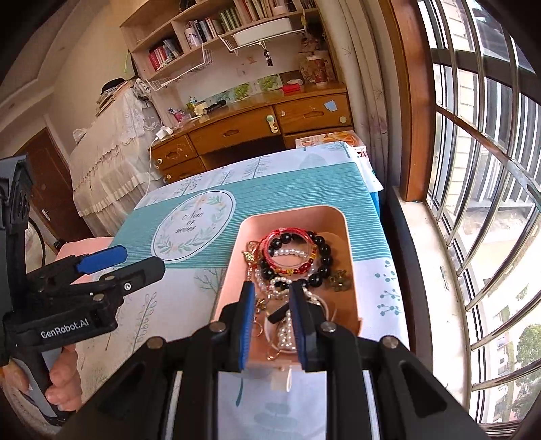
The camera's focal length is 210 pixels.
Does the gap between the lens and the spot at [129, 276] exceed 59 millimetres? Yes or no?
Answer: yes
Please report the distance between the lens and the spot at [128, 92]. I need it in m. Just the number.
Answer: 0.911
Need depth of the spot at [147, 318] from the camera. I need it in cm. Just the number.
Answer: 25.7
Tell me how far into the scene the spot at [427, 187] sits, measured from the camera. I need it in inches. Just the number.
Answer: 24.3
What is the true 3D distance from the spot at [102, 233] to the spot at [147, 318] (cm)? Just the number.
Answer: 216.7
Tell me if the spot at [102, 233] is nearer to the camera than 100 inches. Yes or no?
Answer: yes
